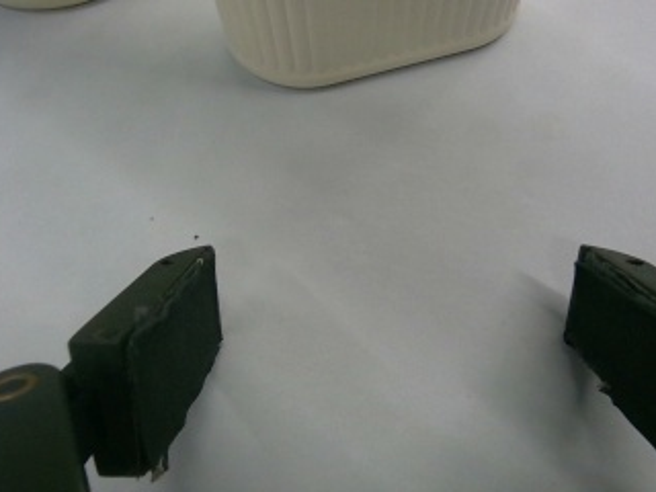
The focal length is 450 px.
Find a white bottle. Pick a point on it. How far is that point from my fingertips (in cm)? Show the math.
Where the fingertips would meet: at (389, 271), depth ≈ 11.2 cm
White bottle: at (310, 44), depth ≈ 12.3 cm
Forward = object depth - fingertip depth = 12.3 - 11.2 = 1.1 cm
Right of the fingertips ≈ -2.1 cm
Down from the fingertips ≈ -6.2 cm
Straight-line distance = √(forward² + right² + down²) = √(1.1² + (-2.1)² + (-6.2)²) = 6.6 cm
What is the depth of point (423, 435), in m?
0.093
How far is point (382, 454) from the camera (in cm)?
9.1
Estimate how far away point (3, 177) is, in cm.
12.5
